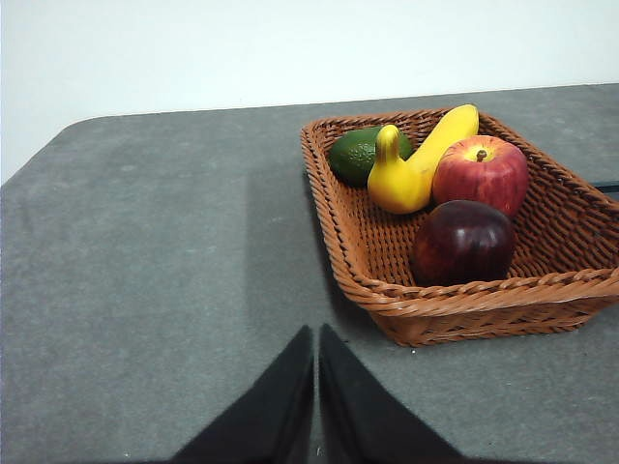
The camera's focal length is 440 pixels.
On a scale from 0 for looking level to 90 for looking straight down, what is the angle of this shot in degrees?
33
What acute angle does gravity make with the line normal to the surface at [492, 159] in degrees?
12
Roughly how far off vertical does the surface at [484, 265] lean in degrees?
13
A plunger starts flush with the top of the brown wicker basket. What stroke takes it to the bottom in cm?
5.4
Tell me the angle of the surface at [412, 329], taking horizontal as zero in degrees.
69
